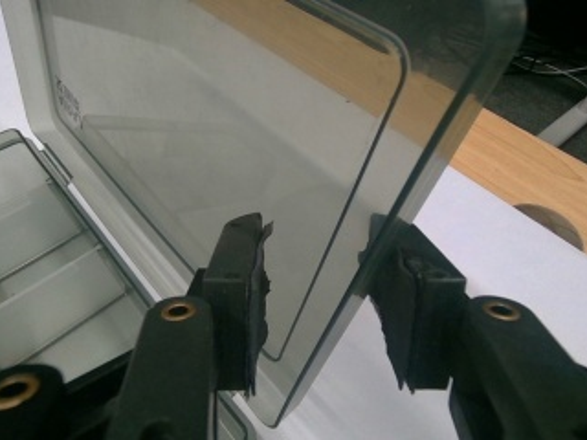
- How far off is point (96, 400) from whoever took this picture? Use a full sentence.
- Point (96, 400) lies at roughly 6.2 centimeters from the camera.
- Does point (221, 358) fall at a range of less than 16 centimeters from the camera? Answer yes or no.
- Yes
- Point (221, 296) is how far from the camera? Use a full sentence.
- From where the picture was taken, point (221, 296) is about 7.2 centimeters away.
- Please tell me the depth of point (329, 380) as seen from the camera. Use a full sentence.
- The range from the camera to point (329, 380) is 17.8 centimeters.
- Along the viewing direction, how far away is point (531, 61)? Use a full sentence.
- The camera is separated from point (531, 61) by 156.1 centimeters.
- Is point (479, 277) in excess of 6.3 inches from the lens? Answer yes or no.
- Yes
